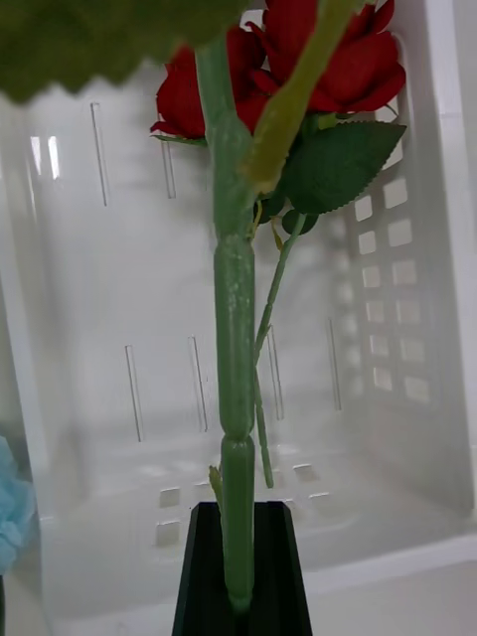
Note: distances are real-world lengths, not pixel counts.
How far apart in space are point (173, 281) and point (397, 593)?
32.1 centimetres

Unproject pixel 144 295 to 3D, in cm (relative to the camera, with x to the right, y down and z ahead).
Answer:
(-6.6, -1.8, 28.9)

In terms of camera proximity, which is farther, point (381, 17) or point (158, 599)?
point (381, 17)

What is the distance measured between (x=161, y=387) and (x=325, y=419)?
0.132m

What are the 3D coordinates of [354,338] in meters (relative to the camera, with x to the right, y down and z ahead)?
(0.096, 0.015, 0.311)

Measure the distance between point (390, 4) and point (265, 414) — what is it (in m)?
0.274

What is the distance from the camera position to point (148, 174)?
0.286m

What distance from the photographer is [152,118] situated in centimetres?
28.3

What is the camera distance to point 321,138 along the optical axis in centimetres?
22.4

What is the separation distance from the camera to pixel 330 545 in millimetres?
216

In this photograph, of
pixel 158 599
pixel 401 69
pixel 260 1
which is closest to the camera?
pixel 158 599

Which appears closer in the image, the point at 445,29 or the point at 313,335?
the point at 445,29

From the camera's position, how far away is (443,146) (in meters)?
0.208

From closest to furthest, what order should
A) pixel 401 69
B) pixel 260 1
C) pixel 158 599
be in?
1. pixel 158 599
2. pixel 401 69
3. pixel 260 1

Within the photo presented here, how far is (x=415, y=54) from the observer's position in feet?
0.703

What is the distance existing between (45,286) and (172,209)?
0.353 ft

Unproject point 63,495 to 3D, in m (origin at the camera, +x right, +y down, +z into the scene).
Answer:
(-0.117, 0.121, 0.266)

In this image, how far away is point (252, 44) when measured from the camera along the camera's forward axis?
9.33 inches

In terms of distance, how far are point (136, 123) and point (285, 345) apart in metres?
0.198

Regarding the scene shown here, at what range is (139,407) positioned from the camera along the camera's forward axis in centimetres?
29.1

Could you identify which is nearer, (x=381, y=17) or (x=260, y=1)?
(x=381, y=17)

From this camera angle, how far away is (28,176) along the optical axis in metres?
0.275

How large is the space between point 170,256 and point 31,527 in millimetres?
211
